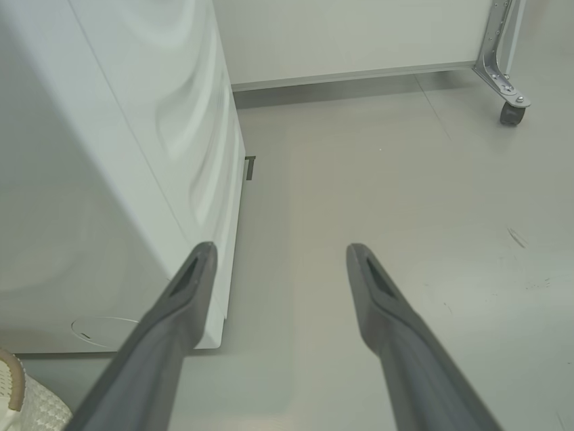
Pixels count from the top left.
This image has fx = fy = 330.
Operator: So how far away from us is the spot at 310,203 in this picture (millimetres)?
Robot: It's about 653 millimetres away.
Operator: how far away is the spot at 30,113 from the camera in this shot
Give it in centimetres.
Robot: Somewhere near 17.0 centimetres.
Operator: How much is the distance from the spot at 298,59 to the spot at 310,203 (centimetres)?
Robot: ~39.7 centimetres
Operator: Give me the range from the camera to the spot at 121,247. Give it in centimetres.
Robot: That's 26.1 centimetres.
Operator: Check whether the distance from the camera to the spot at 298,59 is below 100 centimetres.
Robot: yes
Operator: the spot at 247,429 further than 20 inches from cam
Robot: no
